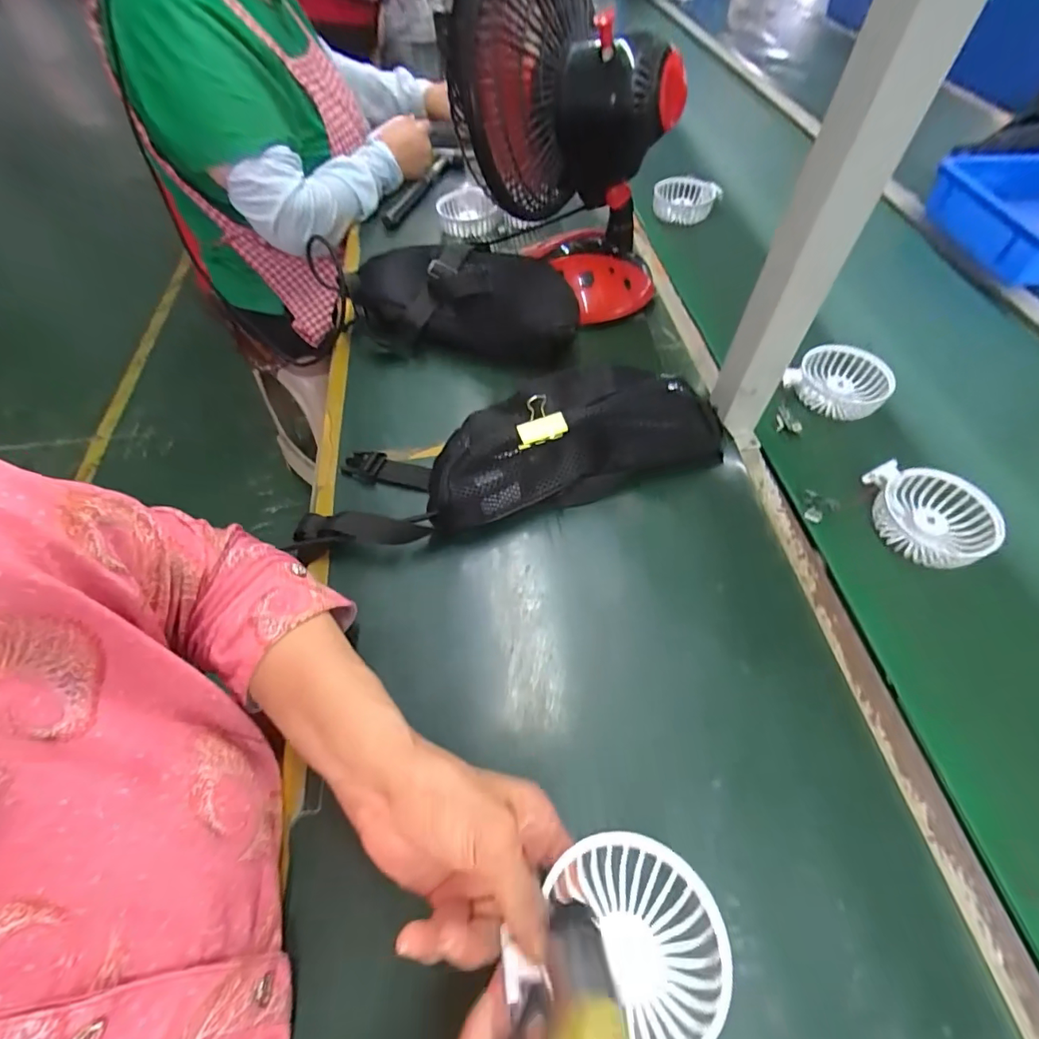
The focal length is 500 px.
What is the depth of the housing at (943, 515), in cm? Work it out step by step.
Edges: (871, 506), (1006, 535)
Real span ~ 12.0 cm
Span in pixels = sqrt((1006 - 871)**2 + (535 - 506)**2) = 138 px
Depth = focal length * real span / span in pixels = 500 * 12.0 / 138 = 43.5 cm
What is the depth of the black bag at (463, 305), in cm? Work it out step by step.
Edges: (350, 283), (579, 321)
Real span ~ 27.2 cm
Span in pixels = sqrt((579 - 350)**2 + (321 - 283)**2) = 232 px
Depth = focal length * real span / span in pixels = 500 * 27.2 / 232 = 58.6 cm
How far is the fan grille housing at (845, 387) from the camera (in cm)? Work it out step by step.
Edges: (782, 382), (896, 382)
Real span ~ 12.2 cm
Span in pixels = 896 - 782 = 114 px
Depth = focal length * real span / span in pixels = 500 * 12.2 / 114 = 53.5 cm
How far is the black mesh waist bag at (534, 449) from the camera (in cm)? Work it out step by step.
Edges: (294, 537), (719, 419)
Real span ~ 40.3 cm
Span in pixels = sqrt((719 - 294)**2 + (537 - 419)**2) = 441 px
Depth = focal length * real span / span in pixels = 500 * 40.3 / 441 = 45.7 cm
